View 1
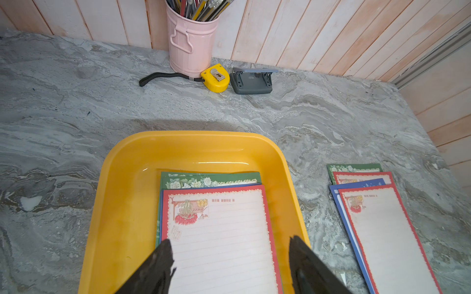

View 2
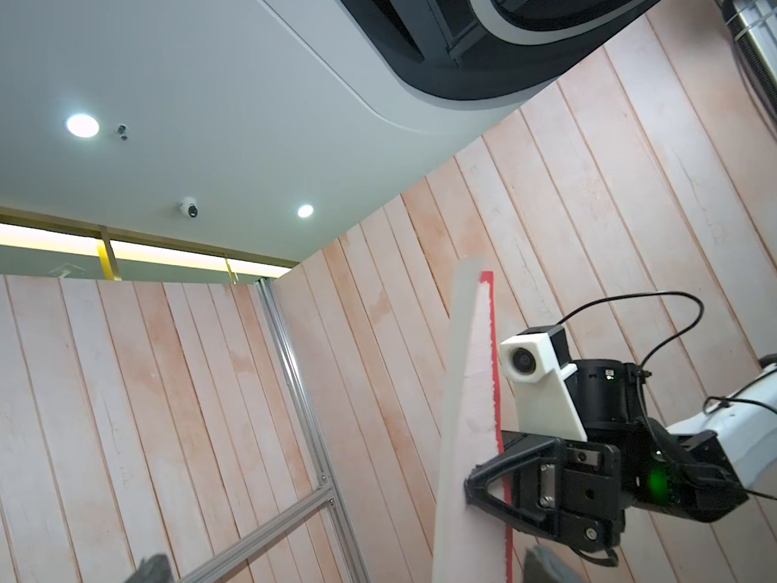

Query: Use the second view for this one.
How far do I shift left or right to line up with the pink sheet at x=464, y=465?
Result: Right 71 millimeters
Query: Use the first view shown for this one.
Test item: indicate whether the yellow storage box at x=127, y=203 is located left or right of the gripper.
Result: Left
